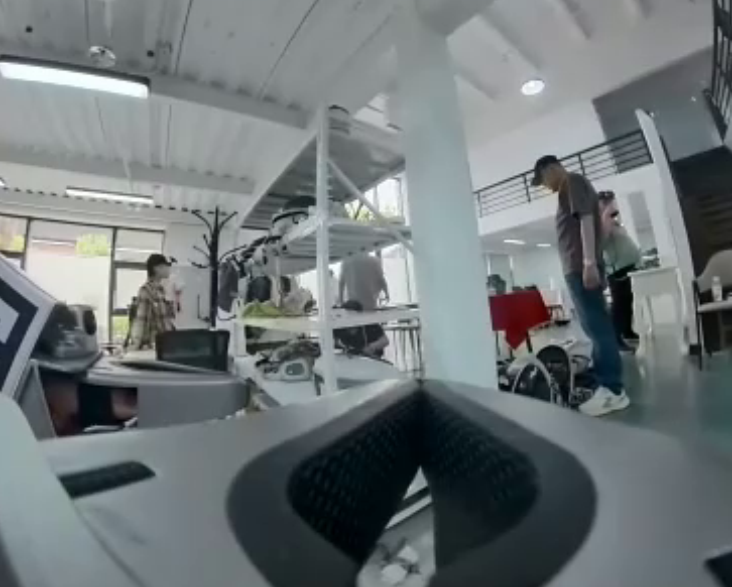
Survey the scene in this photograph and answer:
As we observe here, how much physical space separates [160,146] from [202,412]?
364.0cm

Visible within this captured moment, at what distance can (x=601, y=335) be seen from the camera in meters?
1.362

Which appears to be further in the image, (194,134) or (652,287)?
(194,134)

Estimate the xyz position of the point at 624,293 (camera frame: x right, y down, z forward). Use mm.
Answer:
(2299, 114, 2176)

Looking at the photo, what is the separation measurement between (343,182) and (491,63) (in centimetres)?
537.4

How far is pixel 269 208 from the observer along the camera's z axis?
6.663ft

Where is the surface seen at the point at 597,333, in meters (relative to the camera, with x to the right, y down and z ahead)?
(1.226, 0.278, 1.376)

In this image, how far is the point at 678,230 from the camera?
1482 millimetres

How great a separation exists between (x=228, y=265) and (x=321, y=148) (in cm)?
92.1

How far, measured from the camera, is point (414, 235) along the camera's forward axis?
4.227 feet

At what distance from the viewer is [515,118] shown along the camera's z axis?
5378 millimetres

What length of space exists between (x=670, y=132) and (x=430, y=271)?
5912 mm

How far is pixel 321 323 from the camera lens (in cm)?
110.2

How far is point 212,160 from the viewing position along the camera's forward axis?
315.1cm

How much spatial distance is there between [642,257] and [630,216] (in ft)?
9.338

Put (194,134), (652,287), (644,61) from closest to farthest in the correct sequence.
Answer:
(652,287)
(194,134)
(644,61)

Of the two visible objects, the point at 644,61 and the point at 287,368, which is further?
the point at 644,61

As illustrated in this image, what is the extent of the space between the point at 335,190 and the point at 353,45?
3.291 feet

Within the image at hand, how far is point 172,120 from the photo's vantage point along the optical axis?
91.63 inches

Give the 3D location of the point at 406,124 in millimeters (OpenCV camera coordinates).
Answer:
(172, -805, 1295)

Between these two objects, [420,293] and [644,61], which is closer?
[420,293]

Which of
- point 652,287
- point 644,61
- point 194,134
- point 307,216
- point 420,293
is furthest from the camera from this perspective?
point 644,61

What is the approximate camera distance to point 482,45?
3.822 meters
